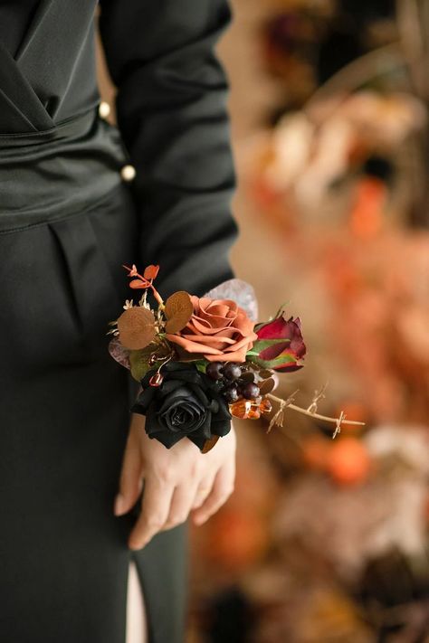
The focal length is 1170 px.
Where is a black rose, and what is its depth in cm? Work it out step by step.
Location: (183, 406)
Edges: (141, 391), (230, 422)
Size in the image = √((230 - 141)² + (422 - 391)²) = 94 px
Physical size ≈ 6.0 cm
Depth = focal length × physical size / size in the image = 1170 × 6.0 / 94 = 74.7 cm
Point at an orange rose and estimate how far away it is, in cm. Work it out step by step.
Location: (216, 331)
Edges: (166, 333), (257, 335)
Size in the image = √((257 - 166)² + (335 - 333)²) = 91 px
Physical size ≈ 5.8 cm
Depth = focal length × physical size / size in the image = 1170 × 5.8 / 91 = 74.6 cm
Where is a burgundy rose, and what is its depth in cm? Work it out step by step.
Location: (280, 345)
Edges: (271, 368), (290, 317)
Size in the image = √((290 - 271)² + (368 - 317)²) = 54 px
Physical size ≈ 3.5 cm
Depth = focal length × physical size / size in the image = 1170 × 3.5 / 54 = 75.8 cm
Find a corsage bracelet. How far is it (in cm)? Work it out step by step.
Location: (205, 359)
Edges: (109, 330), (361, 422)
Size in the image = √((361 - 109)² + (422 - 330)²) = 268 px
Physical size ≈ 17.2 cm
Depth = focal length × physical size / size in the image = 1170 × 17.2 / 268 = 75.1 cm
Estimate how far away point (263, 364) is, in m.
0.76
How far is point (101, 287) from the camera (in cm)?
83.1
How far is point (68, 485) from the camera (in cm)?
83.0
